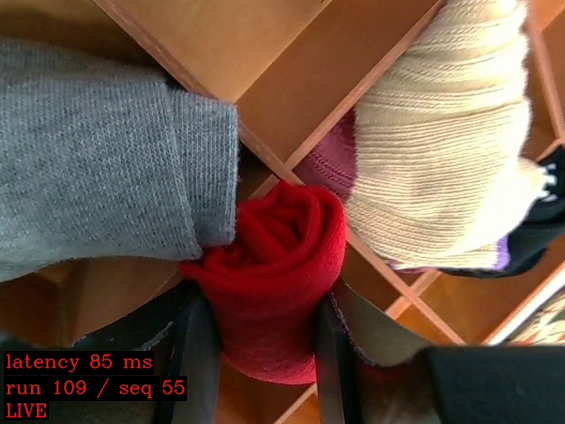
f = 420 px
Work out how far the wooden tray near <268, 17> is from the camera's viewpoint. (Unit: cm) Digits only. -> 13.6
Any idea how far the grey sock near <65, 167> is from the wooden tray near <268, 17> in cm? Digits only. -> 8.6
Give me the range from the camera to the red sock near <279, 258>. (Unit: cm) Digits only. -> 10.1
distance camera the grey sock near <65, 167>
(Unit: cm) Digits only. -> 8.2
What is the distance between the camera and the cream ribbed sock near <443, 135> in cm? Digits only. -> 12.1
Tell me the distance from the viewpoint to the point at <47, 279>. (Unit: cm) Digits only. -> 14.7
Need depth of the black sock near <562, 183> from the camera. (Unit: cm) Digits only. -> 15.9
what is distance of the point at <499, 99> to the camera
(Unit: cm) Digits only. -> 12.0
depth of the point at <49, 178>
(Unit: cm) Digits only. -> 8.2
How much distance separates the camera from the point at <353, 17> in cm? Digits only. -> 12.9
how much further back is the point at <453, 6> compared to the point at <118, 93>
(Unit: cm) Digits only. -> 2.0
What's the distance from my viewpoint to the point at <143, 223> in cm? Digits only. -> 9.0
